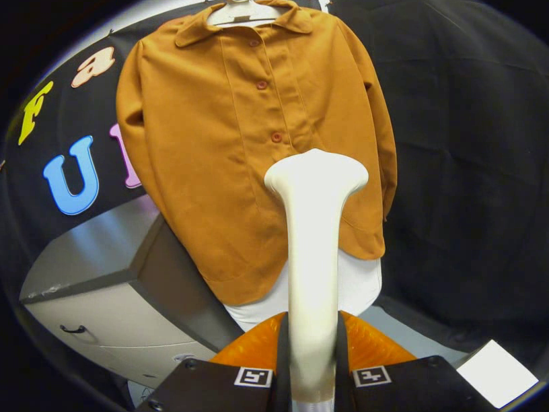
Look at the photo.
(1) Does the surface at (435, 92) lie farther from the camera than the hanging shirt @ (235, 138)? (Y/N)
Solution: Y
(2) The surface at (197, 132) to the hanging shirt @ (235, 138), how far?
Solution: 5.9 cm
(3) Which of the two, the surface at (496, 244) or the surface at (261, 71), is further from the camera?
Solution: the surface at (496, 244)
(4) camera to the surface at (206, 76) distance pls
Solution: 26.8 cm
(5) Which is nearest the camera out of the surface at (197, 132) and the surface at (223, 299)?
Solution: the surface at (197, 132)
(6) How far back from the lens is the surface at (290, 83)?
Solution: 30.0 cm
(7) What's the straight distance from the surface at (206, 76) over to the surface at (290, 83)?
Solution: 13.4 cm
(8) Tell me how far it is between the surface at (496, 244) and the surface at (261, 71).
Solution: 79.7 cm
